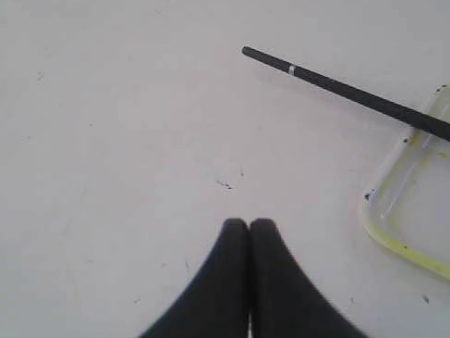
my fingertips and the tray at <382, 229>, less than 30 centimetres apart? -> Yes
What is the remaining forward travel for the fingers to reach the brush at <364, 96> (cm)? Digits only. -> 24.3
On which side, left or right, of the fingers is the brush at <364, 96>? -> right
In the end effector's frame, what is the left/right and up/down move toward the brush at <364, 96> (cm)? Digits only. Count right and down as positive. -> 9.4, 2.9
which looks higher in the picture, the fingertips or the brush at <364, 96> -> The brush at <364, 96>
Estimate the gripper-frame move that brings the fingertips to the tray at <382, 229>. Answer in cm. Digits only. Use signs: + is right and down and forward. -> 8.6, 8.7, 14.6
